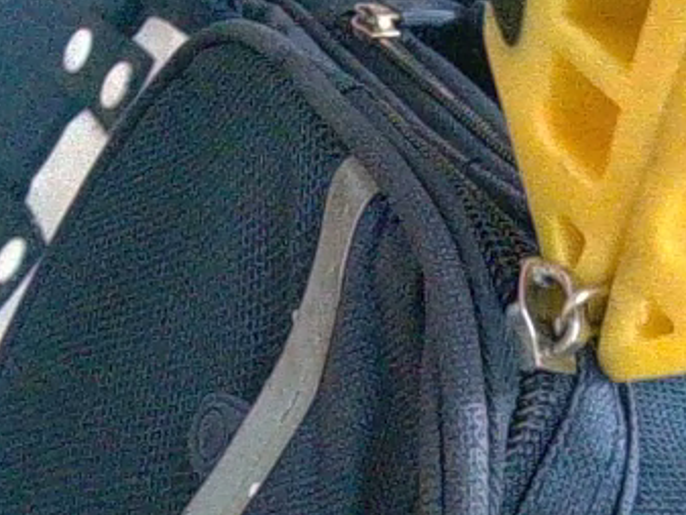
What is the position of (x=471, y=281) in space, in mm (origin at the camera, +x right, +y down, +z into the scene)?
(15, 3, 92)

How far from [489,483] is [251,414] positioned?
0.151 ft

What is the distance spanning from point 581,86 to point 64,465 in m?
0.121

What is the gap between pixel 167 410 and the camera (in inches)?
5.32

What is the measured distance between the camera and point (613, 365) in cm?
8.5

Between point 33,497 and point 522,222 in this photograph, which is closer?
point 522,222

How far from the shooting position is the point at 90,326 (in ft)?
0.519

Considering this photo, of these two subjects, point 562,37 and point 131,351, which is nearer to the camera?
point 562,37

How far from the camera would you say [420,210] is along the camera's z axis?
0.315 feet

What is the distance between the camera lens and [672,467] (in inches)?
3.55

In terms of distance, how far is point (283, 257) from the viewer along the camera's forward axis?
12.0 centimetres

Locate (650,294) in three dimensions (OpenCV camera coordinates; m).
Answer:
(0.030, 0.004, 0.076)

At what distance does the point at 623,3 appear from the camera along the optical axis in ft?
0.231

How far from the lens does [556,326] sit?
0.280 feet

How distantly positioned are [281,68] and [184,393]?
0.180 ft

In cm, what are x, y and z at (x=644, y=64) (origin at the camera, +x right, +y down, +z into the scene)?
(2.5, -1.6, 6.6)

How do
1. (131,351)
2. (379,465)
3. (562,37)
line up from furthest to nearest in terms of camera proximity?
(131,351) > (379,465) > (562,37)

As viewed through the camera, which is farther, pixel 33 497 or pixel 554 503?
pixel 33 497

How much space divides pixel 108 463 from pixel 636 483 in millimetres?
94

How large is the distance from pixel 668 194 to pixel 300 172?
63mm

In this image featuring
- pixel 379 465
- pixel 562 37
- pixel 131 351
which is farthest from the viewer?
pixel 131 351

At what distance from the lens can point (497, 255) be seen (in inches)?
3.72

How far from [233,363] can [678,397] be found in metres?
0.065
